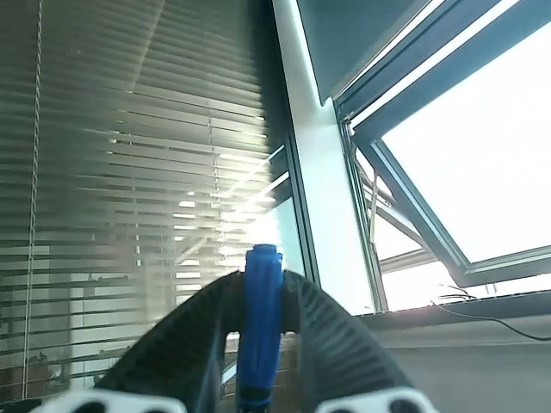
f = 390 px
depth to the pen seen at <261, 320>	12 cm
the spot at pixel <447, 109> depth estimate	85 cm
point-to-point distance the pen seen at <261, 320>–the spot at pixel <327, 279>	78 cm
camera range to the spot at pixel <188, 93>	85 cm
